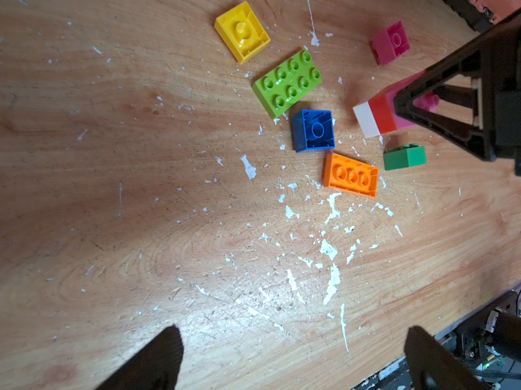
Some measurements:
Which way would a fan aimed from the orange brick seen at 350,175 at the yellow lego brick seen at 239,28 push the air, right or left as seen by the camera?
left
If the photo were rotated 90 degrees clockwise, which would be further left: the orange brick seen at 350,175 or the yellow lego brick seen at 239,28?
the orange brick
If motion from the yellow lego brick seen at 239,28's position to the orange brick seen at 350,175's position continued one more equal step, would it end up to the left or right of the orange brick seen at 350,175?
right
